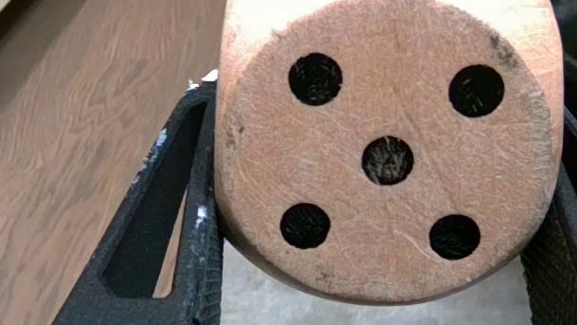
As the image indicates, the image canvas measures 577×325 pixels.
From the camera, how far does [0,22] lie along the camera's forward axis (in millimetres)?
1347

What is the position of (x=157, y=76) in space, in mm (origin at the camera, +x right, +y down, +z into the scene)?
(-245, -157, 1194)

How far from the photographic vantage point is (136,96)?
115.9 centimetres

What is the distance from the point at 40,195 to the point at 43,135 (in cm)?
13.6

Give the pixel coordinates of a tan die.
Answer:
(389,128)

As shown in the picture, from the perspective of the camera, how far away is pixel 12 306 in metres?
0.870

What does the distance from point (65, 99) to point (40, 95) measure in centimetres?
4.8

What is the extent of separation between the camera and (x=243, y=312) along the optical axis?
0.847 metres

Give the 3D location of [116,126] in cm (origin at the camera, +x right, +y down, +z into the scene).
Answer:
(-29.4, -6.1, 110.5)

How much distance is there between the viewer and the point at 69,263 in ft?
3.005

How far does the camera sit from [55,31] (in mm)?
1316

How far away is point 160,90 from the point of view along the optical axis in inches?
45.89

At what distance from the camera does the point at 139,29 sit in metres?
1.310
